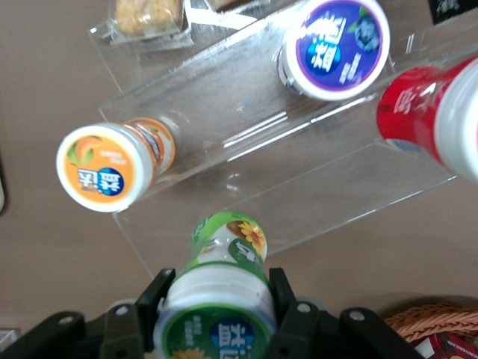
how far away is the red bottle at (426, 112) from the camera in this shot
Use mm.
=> Estimated at 124 mm.
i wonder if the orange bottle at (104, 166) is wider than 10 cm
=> no
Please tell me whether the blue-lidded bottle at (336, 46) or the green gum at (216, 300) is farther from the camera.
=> It's the blue-lidded bottle.
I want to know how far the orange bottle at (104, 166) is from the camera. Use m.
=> The orange bottle at (104, 166) sits about 0.172 m away.
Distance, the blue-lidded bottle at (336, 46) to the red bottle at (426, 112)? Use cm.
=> That's roughly 5.7 cm.
